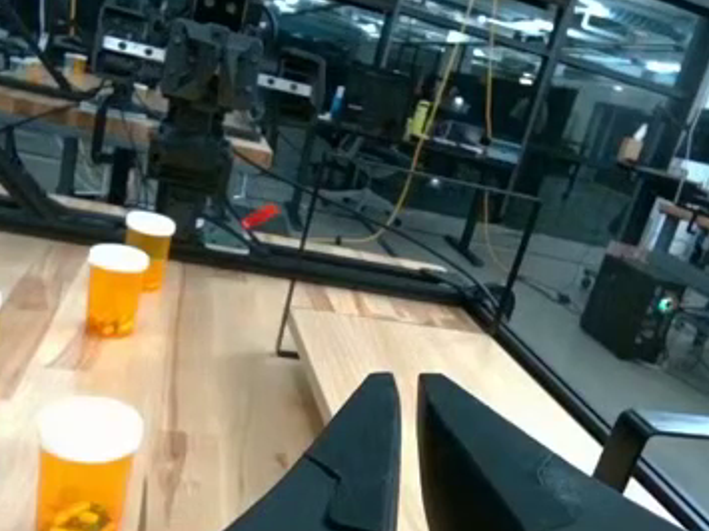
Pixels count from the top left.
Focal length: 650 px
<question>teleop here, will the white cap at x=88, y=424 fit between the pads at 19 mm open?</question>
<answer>no</answer>
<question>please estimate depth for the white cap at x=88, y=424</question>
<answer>Close to 0.30 m.</answer>
